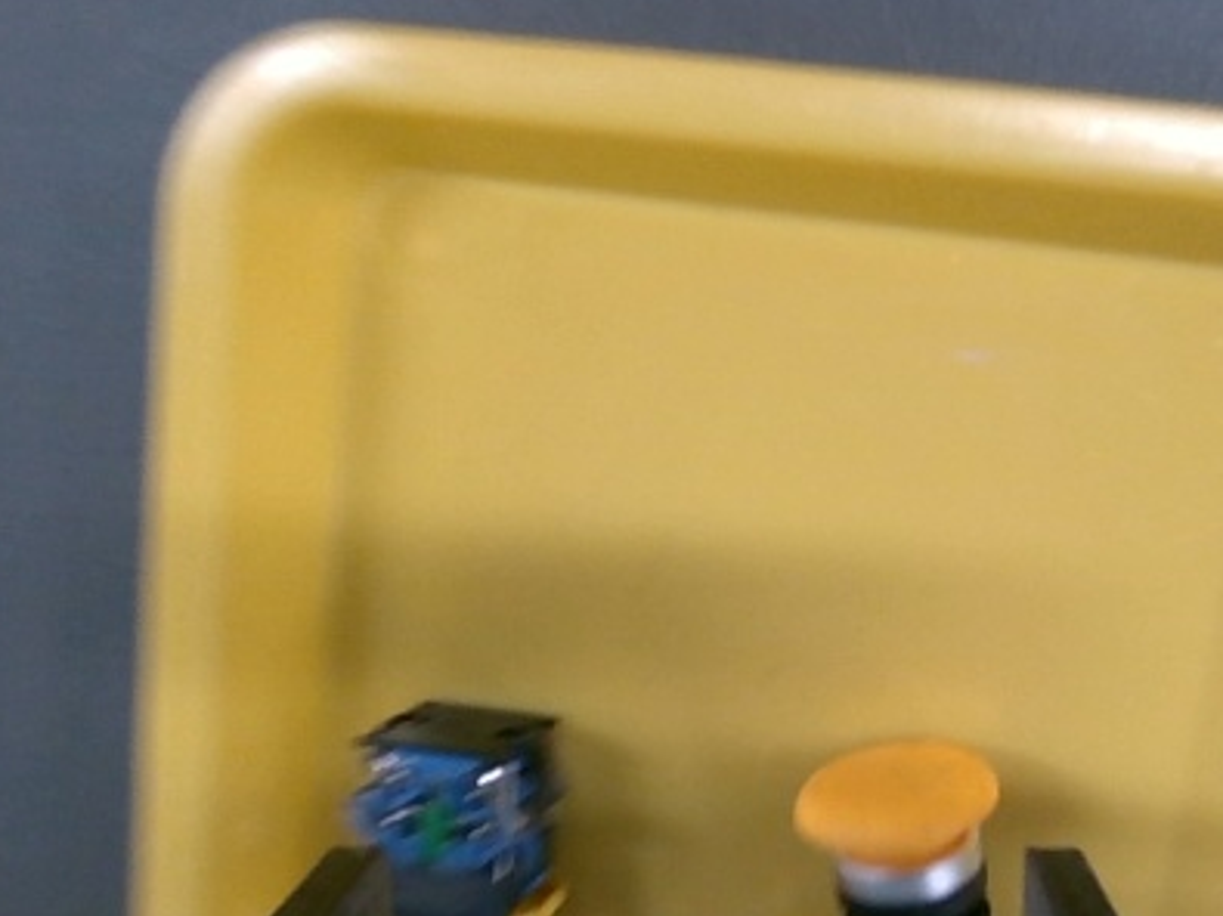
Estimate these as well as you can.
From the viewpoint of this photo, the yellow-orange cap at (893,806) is 23 centimeters away.
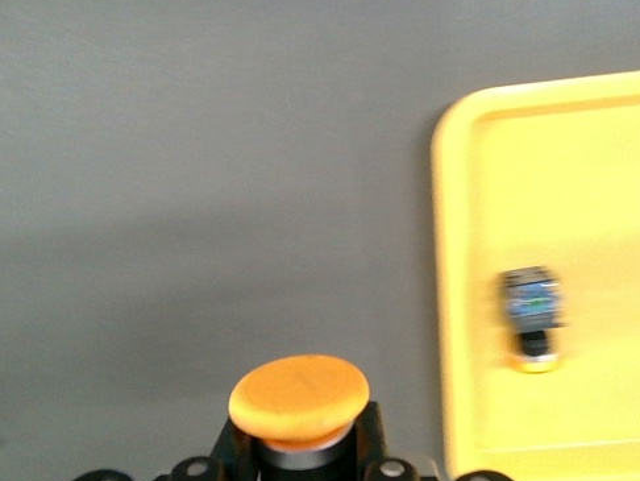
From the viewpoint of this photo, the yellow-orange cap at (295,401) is 14 centimeters away.
